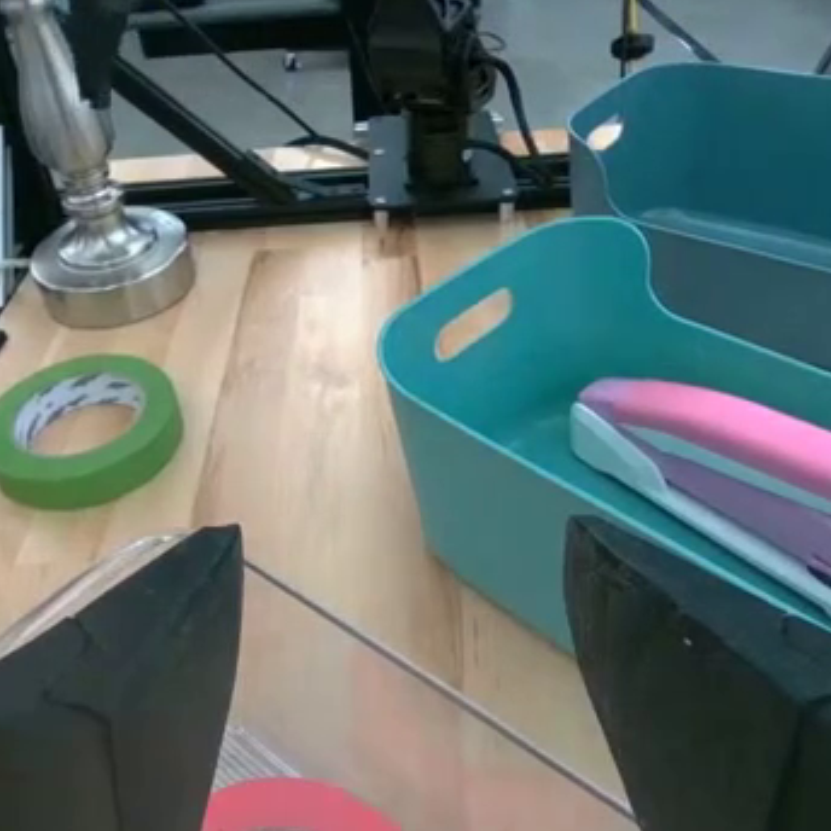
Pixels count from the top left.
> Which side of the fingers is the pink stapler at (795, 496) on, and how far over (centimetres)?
Right: 18.8 cm
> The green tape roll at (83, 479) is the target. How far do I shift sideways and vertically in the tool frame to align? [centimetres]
Left: 15.3 cm and down: 13.2 cm
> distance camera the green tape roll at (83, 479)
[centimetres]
~43.9 cm
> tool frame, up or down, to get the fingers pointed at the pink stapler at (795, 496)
Down
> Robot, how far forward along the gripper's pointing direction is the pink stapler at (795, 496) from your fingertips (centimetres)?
~20.7 cm
